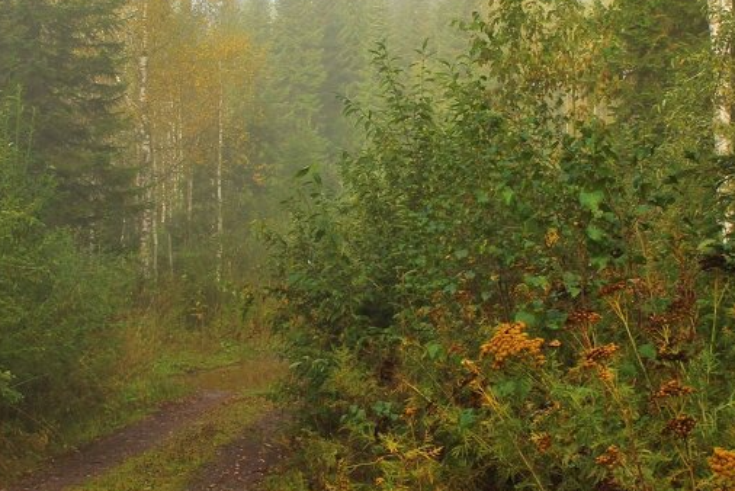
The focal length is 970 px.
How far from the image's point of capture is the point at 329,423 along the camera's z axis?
29.9ft

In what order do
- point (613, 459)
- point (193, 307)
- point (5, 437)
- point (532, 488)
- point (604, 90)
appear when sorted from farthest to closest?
point (193, 307), point (5, 437), point (604, 90), point (532, 488), point (613, 459)

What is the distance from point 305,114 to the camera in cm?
5271

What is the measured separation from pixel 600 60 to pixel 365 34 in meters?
50.5

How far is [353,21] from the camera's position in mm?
60651

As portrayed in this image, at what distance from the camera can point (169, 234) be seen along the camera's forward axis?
85.9 ft

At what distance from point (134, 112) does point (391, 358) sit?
793 inches

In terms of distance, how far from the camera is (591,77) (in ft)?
26.7

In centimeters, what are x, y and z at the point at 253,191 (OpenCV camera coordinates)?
(-430, -210, 3620)

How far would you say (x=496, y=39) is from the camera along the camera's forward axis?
8270 mm

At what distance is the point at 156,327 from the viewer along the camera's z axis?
830 inches

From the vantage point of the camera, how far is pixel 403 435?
595 centimetres

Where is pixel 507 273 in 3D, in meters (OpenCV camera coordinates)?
(0.93, 0.17, 6.65)

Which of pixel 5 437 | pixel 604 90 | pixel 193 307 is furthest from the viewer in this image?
pixel 193 307

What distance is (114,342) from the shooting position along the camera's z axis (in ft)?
45.5

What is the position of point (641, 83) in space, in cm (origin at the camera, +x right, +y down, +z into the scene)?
(310, -186, 1105)

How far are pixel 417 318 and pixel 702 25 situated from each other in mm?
11546

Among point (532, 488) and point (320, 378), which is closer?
point (532, 488)

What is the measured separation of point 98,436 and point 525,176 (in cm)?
820

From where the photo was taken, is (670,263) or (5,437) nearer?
(670,263)

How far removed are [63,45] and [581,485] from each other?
19.4 metres

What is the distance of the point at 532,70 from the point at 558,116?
556 mm
